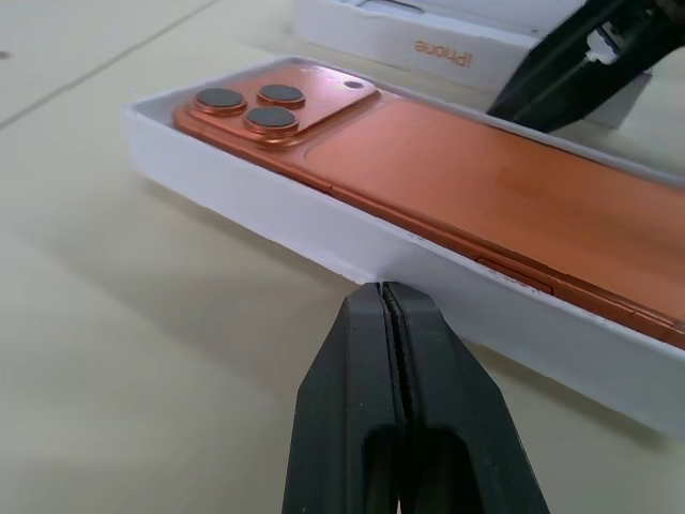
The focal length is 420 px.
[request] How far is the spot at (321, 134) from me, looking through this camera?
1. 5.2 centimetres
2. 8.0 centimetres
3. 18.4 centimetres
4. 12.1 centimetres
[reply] 4. 12.1 centimetres
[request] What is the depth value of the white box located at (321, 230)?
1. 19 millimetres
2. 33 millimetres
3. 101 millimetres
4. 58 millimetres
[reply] 3. 101 millimetres
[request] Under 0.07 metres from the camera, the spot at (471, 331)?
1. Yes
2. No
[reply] 2. No
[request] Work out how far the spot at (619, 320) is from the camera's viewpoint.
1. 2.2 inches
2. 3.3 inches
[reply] 2. 3.3 inches
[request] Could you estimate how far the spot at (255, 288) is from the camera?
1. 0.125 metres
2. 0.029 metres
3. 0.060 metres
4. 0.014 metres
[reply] 1. 0.125 metres
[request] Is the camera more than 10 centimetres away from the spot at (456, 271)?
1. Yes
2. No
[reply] 2. No
